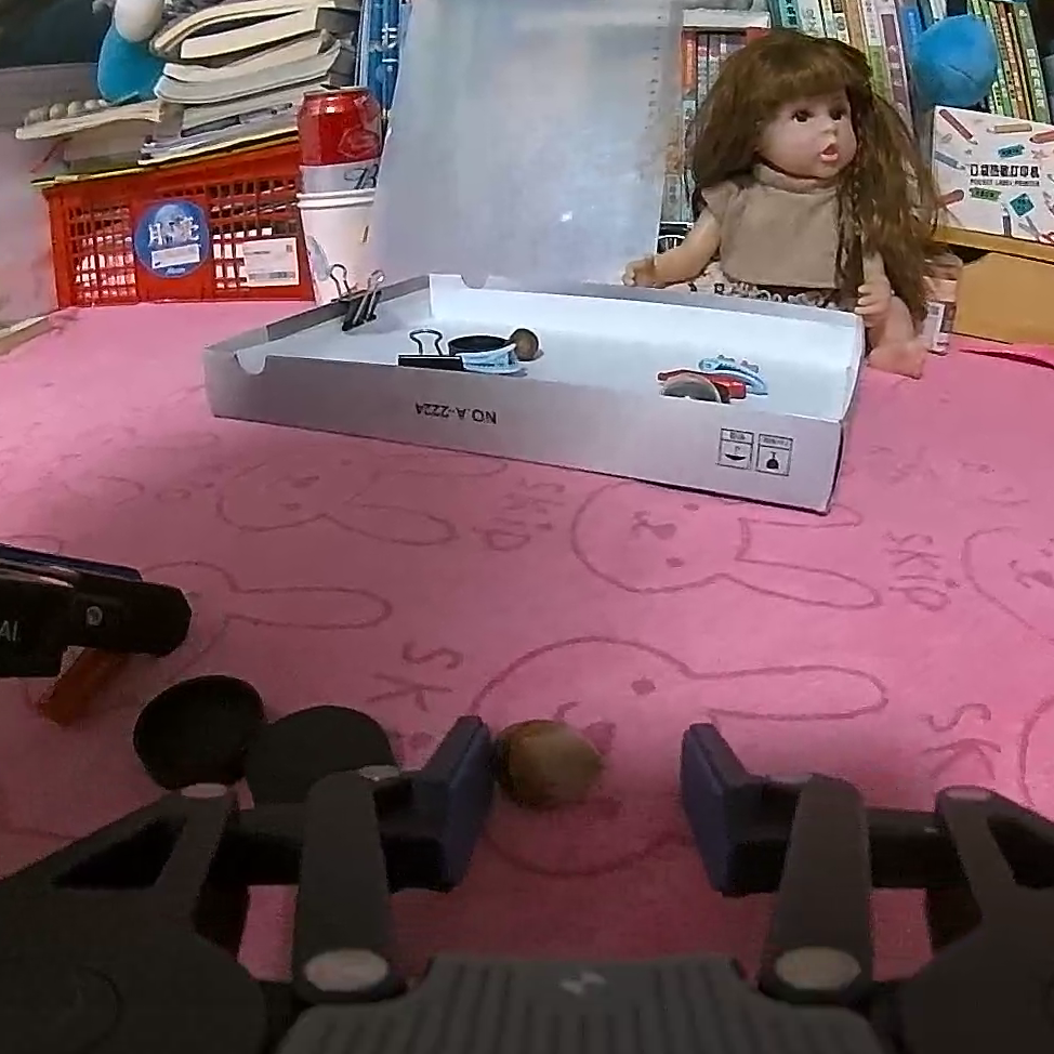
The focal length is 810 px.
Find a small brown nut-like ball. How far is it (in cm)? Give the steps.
Position in the image: (549, 765)
Opposite edges: (549, 720), (552, 807)
Span in pixels = sqrt((552 - 549)**2 + (807 - 720)**2) = 87 px
Real span ~ 1.8 cm
Distance from the camera = focal length * real span / span in pixels = 810 * 1.8 / 87 = 16.8 cm
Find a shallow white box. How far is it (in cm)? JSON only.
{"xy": [584, 409], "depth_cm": 30.3}
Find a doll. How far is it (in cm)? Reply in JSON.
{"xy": [813, 184], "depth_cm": 48.5}
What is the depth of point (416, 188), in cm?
57.2
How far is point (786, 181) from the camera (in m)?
0.490
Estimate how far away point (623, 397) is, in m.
0.296
